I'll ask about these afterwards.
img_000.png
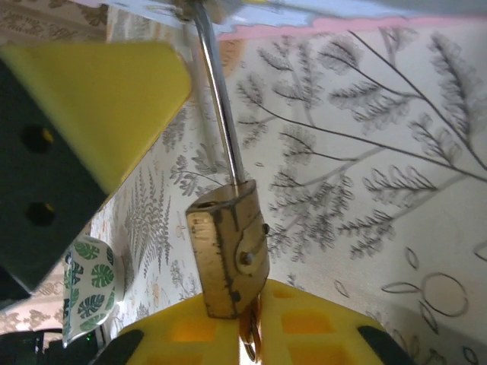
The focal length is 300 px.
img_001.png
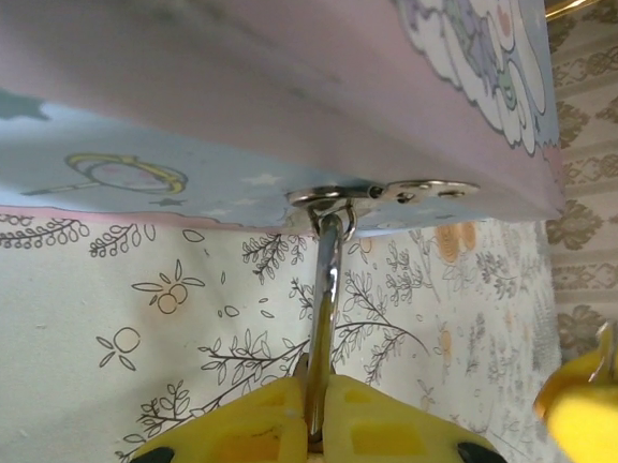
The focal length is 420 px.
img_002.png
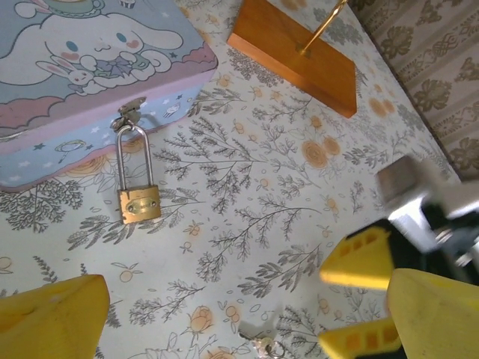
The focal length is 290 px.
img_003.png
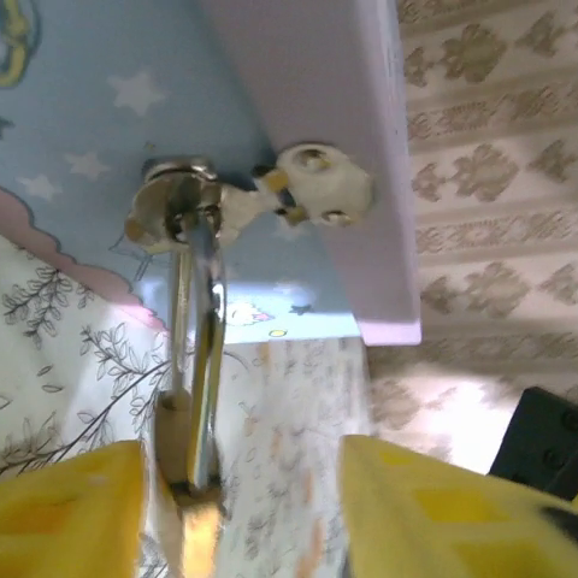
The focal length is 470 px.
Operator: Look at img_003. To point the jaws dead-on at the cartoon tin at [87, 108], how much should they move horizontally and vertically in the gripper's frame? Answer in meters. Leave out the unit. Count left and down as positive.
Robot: (0.020, -0.067)
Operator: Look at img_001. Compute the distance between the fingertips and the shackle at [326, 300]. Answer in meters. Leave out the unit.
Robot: 0.030
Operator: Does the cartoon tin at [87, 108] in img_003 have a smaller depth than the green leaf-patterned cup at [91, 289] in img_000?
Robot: Yep.
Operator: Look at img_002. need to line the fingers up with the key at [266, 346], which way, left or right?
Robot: right
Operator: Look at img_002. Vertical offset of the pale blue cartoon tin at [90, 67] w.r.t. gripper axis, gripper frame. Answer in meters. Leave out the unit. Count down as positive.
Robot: -0.056
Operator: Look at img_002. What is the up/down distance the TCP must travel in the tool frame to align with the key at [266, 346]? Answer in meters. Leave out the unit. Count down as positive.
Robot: 0.154
